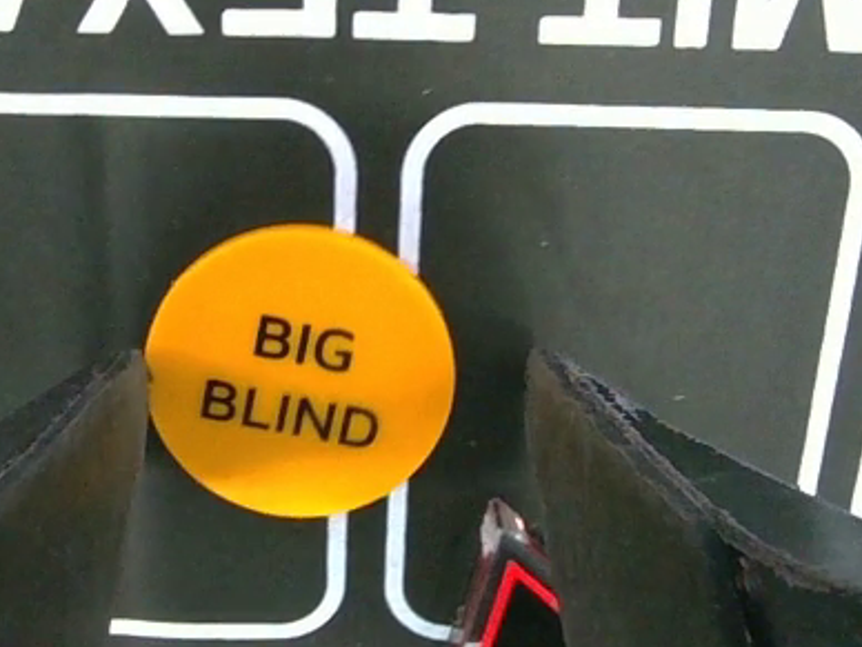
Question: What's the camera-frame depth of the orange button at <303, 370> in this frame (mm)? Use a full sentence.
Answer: In camera coordinates, the orange button at <303, 370> has a depth of 147 mm.

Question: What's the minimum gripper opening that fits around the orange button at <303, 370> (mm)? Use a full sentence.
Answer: The real width of the orange button at <303, 370> is roughly 46 mm.

